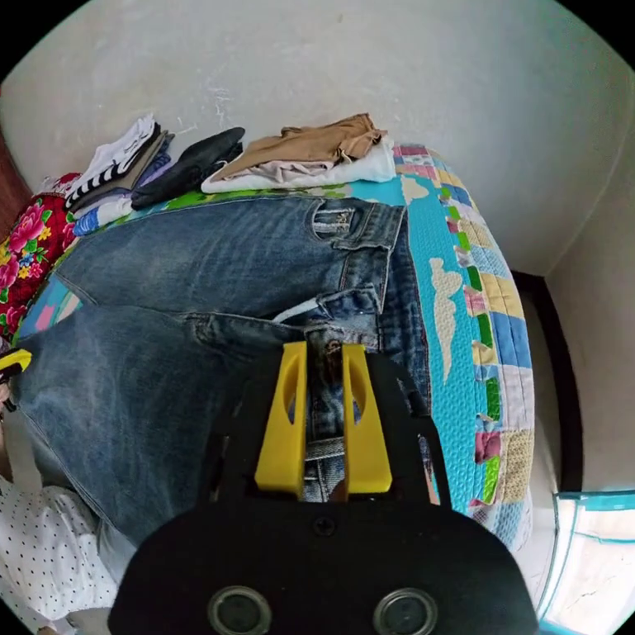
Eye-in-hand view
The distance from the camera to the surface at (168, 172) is 55.4 cm.
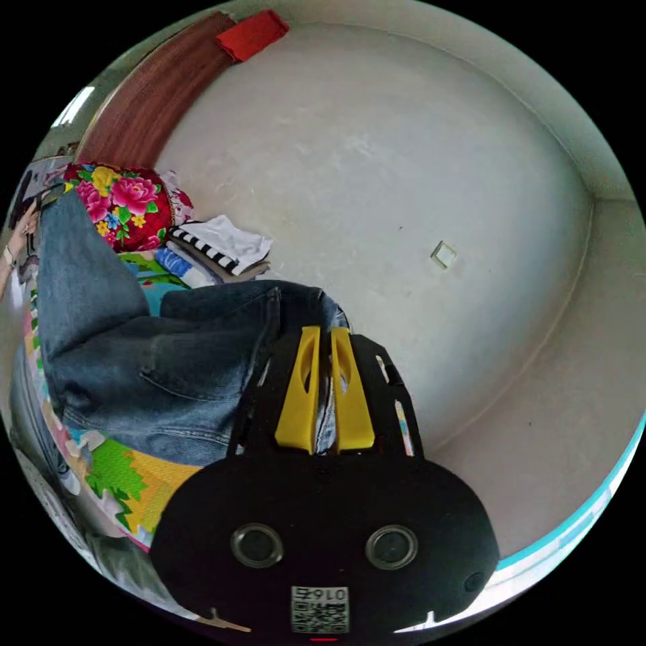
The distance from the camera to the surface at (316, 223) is 82.7 cm.
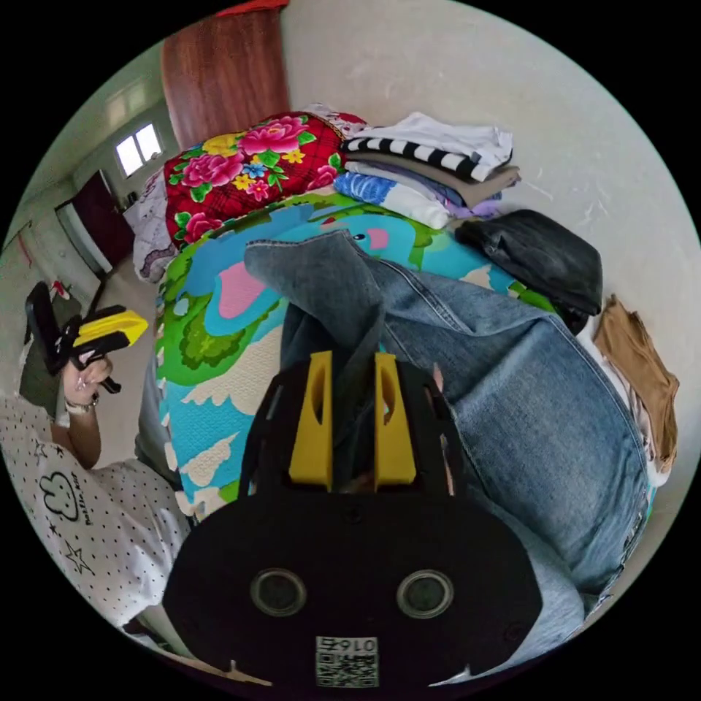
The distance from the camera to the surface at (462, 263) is 33.2 cm.
